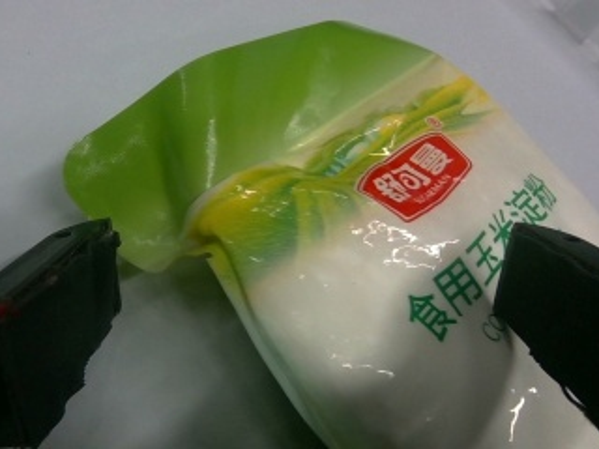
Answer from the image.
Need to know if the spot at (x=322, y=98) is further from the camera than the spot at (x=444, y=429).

Yep

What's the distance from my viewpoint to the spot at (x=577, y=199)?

0.134m

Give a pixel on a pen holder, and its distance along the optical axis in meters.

Pen holder not visible

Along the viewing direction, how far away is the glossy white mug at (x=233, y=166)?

Not in this picture

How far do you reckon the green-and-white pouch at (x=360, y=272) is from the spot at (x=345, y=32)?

0.083m

